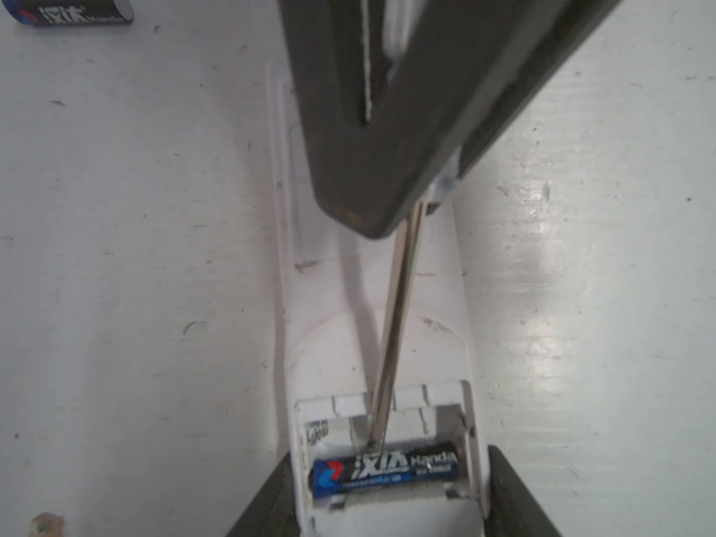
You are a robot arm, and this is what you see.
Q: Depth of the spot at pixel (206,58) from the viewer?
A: About 13 cm.
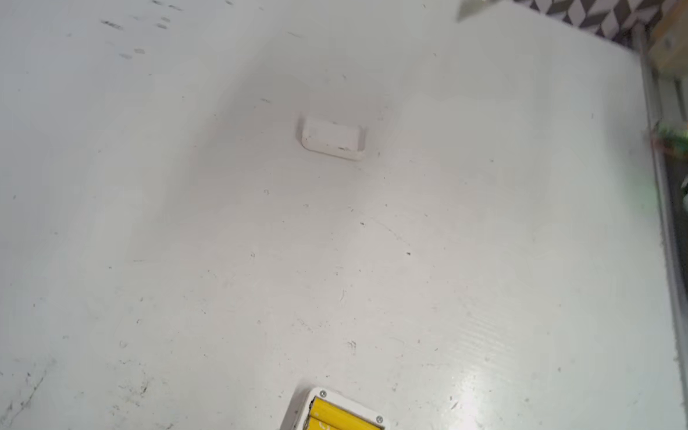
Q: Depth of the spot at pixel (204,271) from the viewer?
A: About 26 cm.
